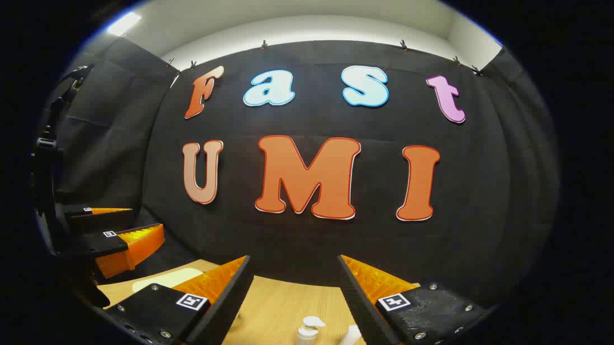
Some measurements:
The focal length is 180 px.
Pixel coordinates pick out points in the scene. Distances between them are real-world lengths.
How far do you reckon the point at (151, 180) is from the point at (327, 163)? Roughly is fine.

96 cm

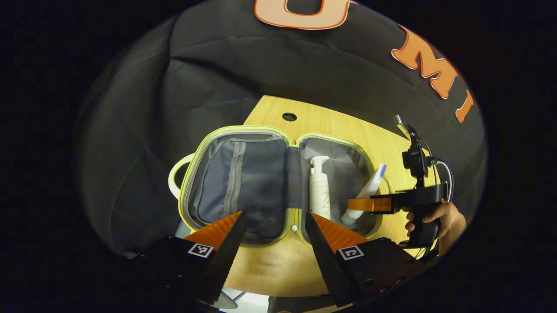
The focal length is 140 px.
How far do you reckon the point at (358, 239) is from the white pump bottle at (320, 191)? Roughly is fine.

22 cm

